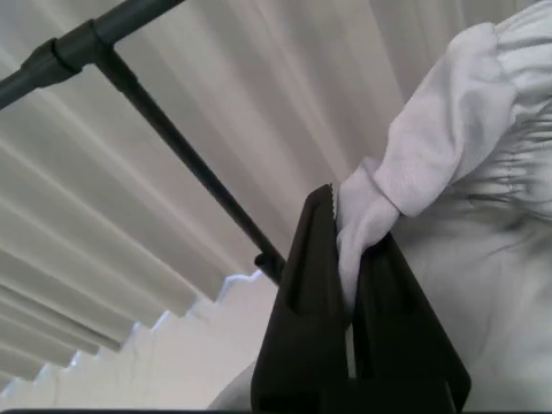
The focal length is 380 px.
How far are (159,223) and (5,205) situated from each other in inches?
17.39

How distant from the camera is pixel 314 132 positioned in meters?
1.162

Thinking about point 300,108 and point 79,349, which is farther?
point 79,349

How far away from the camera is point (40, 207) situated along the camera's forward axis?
119.6cm

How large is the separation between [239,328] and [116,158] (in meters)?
0.773

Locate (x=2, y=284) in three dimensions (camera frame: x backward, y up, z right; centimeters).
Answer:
(-143.5, -28.6, -100.0)

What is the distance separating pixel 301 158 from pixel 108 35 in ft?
2.899

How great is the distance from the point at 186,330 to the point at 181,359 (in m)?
0.122

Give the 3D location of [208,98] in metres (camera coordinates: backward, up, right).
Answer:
(-1.054, 0.303, -0.184)

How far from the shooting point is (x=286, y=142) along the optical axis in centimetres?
117.1

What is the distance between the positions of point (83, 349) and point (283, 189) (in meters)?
1.240

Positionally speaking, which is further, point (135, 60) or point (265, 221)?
point (265, 221)

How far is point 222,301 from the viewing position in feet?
5.263

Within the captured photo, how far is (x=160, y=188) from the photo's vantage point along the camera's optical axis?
4.080ft

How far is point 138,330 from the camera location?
1757 millimetres

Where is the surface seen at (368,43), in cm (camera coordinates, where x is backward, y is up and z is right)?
(-98.2, 44.1, 25.0)

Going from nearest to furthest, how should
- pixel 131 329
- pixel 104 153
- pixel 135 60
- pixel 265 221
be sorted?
pixel 135 60 < pixel 104 153 < pixel 265 221 < pixel 131 329

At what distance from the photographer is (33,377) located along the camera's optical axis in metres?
1.888

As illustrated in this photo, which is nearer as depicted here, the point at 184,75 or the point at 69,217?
the point at 184,75

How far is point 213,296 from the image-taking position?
157.8cm

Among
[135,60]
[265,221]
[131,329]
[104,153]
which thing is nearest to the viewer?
[135,60]

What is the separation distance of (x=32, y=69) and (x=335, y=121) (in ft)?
2.822

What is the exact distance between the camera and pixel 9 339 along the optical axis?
1.661m
